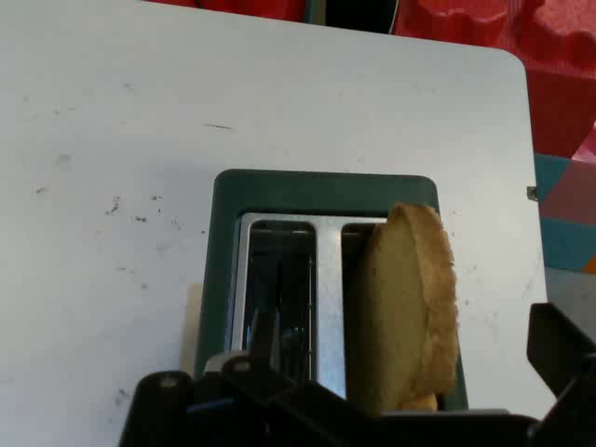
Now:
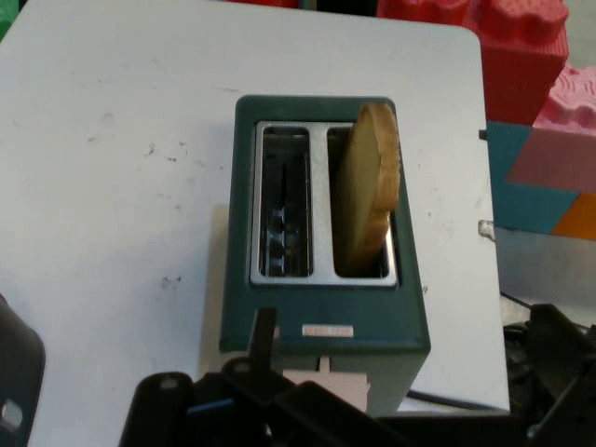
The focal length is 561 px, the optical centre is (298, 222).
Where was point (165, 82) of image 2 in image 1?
[138, 115]
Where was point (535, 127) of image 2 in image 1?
[574, 159]
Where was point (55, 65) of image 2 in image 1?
[3, 90]
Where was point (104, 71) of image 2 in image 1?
[63, 99]
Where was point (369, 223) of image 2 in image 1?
[405, 402]
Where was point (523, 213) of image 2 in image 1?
[552, 248]
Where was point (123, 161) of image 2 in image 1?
[78, 221]
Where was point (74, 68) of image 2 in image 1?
[27, 94]
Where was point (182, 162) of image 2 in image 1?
[152, 223]
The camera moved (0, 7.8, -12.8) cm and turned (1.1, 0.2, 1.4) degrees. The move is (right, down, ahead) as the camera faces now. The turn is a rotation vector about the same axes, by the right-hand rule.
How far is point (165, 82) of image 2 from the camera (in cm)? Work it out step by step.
Same point in image 1: (138, 115)
Lens distortion: small
Without the rotation = (138, 115) rotated by (-1.1, -0.2, -1.4) degrees = (134, 130)
Parallax in y = 130 - 82 = 48 px
Pixels from centre = 130 - 222 = -92 px
Depth = (focal length * move down - pixels from centre * move ahead) / parallax = (561 * 7.8 - (-92) * (-12.8)) / 48 = (4375.8 - 1177.6) / 48 = 3198.2 / 48 = 66.6 cm
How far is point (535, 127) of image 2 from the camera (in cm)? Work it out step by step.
Same point in image 1: (574, 159)
Lens distortion: small
Without the rotation = (574, 159) rotated by (-1.1, -0.2, -1.4) degrees = (570, 163)
Parallax in y = 163 - 127 = 36 px
Pixels from centre = 163 - 222 = -59 px
Depth = (focal length * move down - pixels from centre * move ahead) / parallax = (561 * 7.8 - (-59) * (-12.8)) / 36 = (4375.8 - 755.2) / 36 = 3620.6 / 36 = 100.6 cm
